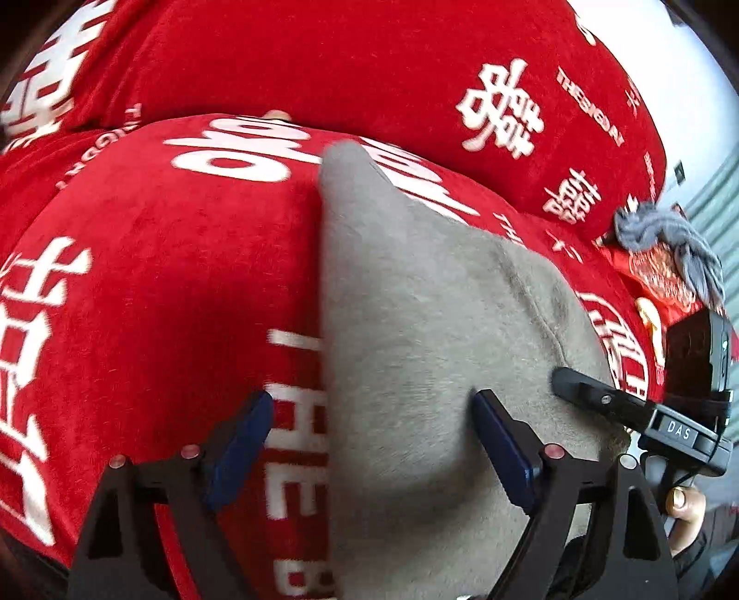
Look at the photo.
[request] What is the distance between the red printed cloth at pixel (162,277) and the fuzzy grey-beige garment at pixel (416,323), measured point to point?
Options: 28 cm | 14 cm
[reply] 14 cm
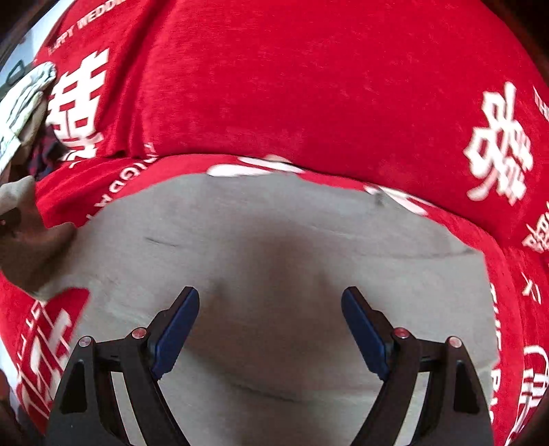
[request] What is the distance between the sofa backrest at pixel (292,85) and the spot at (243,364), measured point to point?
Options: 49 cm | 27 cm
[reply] 27 cm
